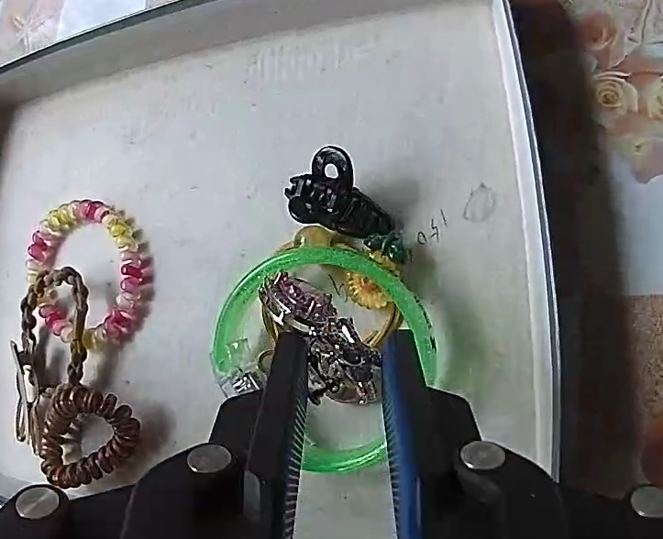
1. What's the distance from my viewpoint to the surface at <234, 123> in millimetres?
226 mm.
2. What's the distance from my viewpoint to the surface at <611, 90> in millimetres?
183 mm.
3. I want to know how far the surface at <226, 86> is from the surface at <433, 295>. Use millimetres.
126 mm.
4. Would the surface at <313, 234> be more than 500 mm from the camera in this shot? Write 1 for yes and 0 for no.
0
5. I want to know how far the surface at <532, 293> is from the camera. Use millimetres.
179 mm.
